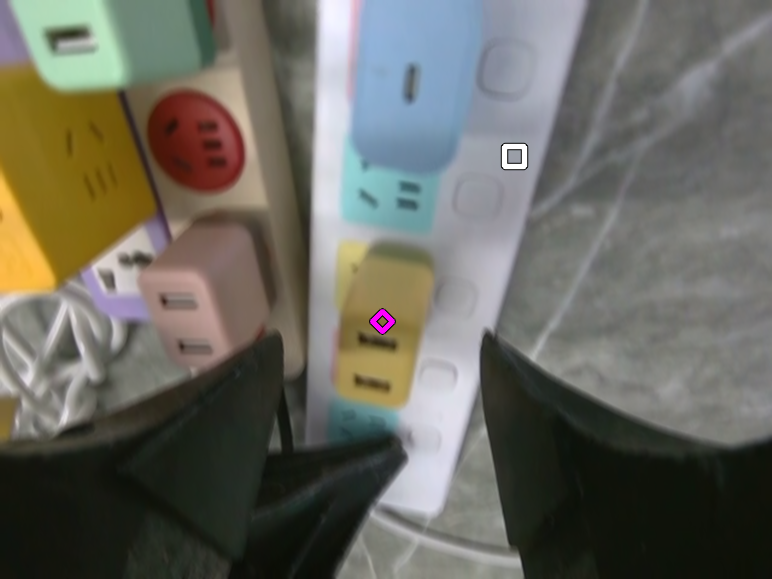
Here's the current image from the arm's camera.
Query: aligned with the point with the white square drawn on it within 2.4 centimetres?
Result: no
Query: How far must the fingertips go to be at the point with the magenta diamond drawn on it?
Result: 1.0 centimetres
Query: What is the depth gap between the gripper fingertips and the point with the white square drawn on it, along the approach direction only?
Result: 5.3 centimetres
